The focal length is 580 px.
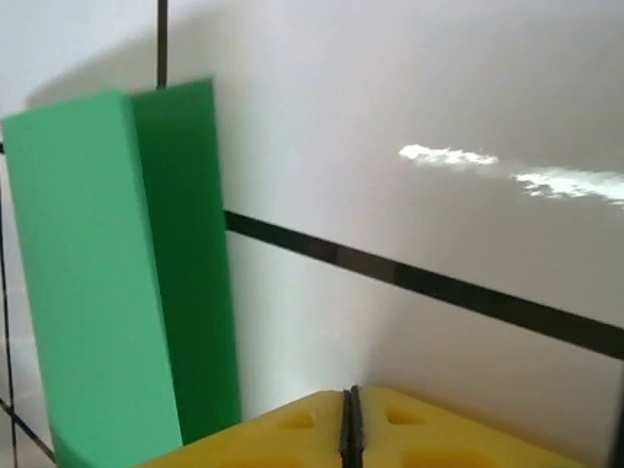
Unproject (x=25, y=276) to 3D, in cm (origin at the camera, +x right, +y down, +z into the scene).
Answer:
(-8.5, 1.3, 17.4)

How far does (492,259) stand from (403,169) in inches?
0.73

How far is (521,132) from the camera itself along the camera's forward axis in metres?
0.071

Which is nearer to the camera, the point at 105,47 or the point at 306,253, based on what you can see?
the point at 306,253

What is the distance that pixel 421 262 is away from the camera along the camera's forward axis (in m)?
0.084

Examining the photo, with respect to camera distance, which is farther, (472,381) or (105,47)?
(105,47)

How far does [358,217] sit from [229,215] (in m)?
0.033

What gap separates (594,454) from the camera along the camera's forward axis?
7.1 centimetres

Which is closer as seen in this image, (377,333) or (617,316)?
(617,316)

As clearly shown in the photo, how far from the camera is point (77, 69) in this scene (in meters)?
0.148

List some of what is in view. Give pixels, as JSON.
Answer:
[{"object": "paper", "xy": [109, 291]}]

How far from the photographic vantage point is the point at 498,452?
0.224 feet

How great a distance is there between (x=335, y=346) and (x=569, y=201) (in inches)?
1.87

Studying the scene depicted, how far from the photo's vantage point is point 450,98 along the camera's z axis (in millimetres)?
77

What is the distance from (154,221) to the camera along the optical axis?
120 millimetres

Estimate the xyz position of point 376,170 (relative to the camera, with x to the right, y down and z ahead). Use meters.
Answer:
(0.010, -0.010, 0.087)

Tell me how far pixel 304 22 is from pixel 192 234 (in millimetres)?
49

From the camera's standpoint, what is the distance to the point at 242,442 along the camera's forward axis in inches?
2.90
